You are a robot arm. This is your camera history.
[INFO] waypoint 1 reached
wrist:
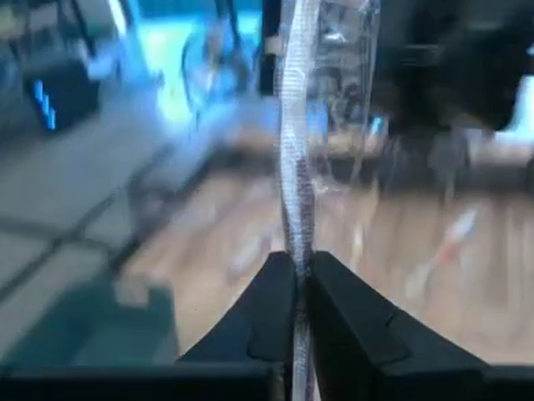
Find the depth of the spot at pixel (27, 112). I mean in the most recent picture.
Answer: ~3.610 metres
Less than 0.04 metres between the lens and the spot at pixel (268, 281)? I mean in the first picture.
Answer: no
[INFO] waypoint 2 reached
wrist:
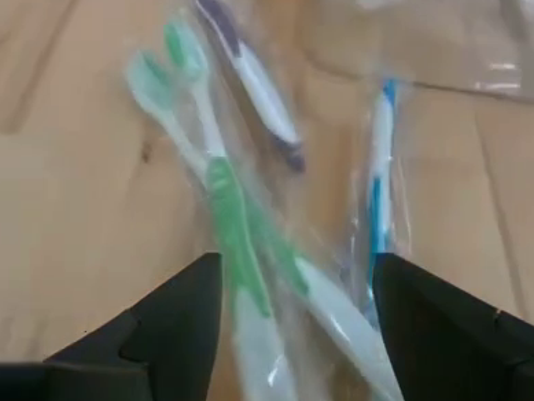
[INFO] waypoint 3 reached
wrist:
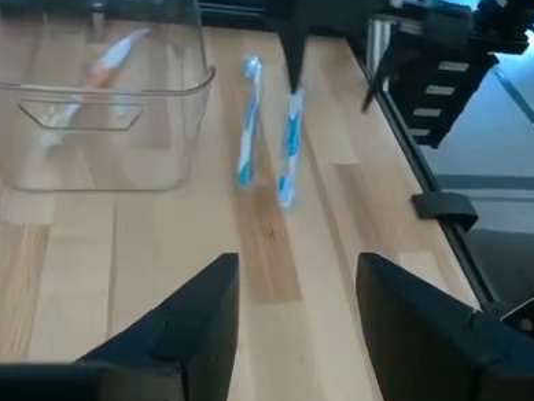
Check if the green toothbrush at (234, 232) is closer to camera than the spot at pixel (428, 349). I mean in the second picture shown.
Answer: no
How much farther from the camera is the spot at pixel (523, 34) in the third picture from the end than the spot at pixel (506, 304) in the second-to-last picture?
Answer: 0.026 metres
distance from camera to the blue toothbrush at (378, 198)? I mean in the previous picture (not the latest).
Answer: ~0.181 metres
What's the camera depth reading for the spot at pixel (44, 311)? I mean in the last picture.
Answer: ~0.281 metres
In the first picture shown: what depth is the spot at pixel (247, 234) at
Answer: ~0.660 metres
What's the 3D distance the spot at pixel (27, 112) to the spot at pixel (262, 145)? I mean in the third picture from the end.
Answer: ~3.418 metres
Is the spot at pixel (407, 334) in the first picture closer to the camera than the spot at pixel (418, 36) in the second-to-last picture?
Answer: yes
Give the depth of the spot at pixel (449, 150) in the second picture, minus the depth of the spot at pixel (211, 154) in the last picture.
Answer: -0.199 metres
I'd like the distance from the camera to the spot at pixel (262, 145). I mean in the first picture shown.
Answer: ~0.876 metres
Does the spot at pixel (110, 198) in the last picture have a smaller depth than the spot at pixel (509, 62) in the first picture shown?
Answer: no
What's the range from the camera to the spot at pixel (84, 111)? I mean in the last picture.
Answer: ~0.277 metres
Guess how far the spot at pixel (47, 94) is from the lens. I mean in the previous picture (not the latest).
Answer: ~0.187 metres
